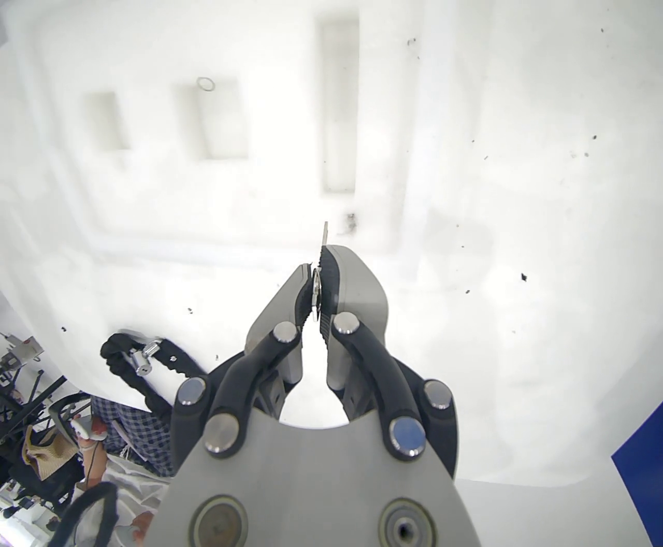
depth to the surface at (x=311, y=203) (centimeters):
17.3
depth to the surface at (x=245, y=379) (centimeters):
6.9
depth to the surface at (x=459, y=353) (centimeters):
24.4
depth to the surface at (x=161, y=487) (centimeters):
71.2
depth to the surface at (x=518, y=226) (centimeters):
17.6
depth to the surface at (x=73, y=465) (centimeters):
147.8
